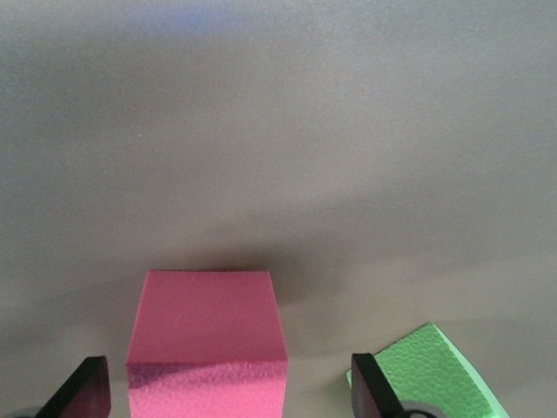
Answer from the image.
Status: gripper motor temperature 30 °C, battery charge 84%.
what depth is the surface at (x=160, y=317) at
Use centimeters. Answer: 16.9
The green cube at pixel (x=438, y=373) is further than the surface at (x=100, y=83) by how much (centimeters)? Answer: 5.5
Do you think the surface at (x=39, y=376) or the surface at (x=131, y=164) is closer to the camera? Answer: surface at (x=131, y=164)
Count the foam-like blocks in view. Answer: There are two blocks in view.
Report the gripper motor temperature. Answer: The gripper motor temperature is 30 °C.
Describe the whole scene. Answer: A pink block and a green block rest on a plain greyish surface near the bottom of the photo. Two dark gripper fingers reach in from the bottom edge, one on either side of the pink block. The rest of the surface is empty, with soft shadows across it.
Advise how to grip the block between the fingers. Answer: Close gently on its opposite sides.
